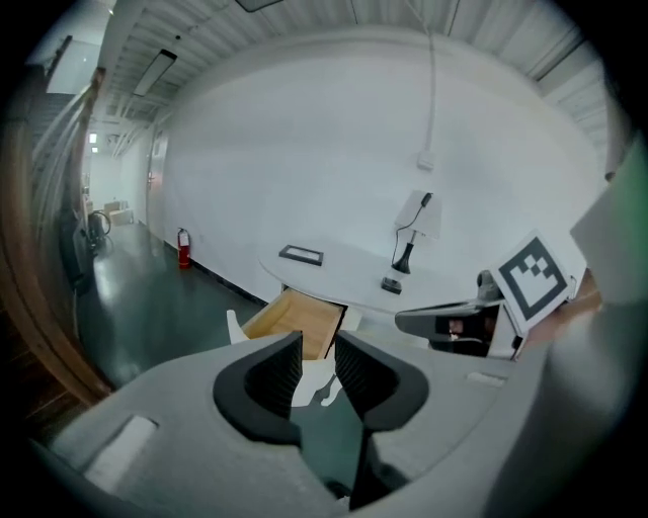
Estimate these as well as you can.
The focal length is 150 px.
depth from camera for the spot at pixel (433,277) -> About 714 mm.
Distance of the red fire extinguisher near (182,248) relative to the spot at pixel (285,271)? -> About 1737 mm.
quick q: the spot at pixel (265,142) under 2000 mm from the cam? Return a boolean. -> True
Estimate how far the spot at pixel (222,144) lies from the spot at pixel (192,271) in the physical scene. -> About 1393 mm.
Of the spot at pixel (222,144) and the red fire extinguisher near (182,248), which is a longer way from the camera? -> The red fire extinguisher near (182,248).
